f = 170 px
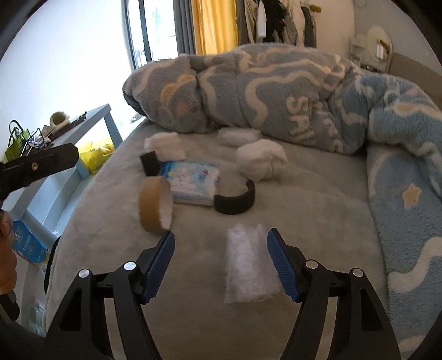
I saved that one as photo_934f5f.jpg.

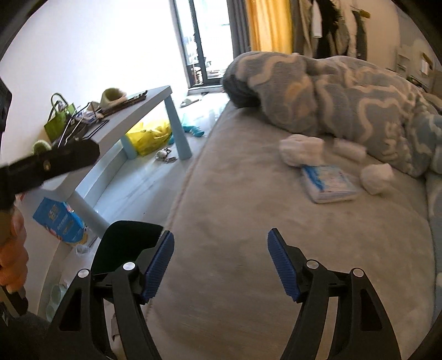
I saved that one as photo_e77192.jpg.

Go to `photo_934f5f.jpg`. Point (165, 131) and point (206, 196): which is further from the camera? point (165, 131)
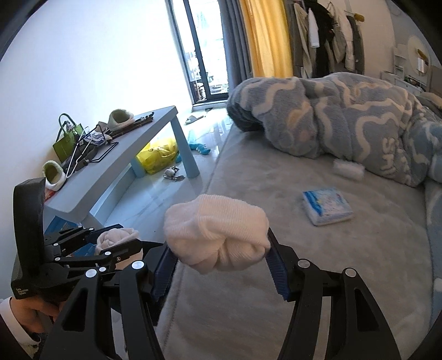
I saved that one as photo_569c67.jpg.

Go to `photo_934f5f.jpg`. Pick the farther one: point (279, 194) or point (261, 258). point (279, 194)
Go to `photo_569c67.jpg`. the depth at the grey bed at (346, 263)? 5.7 inches
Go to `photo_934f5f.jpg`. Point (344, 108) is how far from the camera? 9.0 inches
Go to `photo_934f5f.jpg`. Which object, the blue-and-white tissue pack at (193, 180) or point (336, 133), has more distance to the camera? point (336, 133)
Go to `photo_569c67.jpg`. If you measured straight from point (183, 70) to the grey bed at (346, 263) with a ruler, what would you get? 96.3 inches
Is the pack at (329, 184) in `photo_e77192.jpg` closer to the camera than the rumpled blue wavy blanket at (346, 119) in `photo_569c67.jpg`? yes
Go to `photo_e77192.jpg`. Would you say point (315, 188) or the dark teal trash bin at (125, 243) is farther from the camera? the dark teal trash bin at (125, 243)
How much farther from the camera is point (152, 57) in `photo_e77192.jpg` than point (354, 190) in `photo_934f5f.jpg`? 40.0 inches
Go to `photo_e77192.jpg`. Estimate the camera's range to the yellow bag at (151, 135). 42.5 inches
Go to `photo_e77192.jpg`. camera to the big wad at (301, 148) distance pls 7.3 inches
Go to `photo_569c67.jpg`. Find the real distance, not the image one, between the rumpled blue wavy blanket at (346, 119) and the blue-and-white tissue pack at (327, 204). 7.3 inches
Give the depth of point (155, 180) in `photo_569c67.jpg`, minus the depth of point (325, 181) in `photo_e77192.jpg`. 37.2 inches
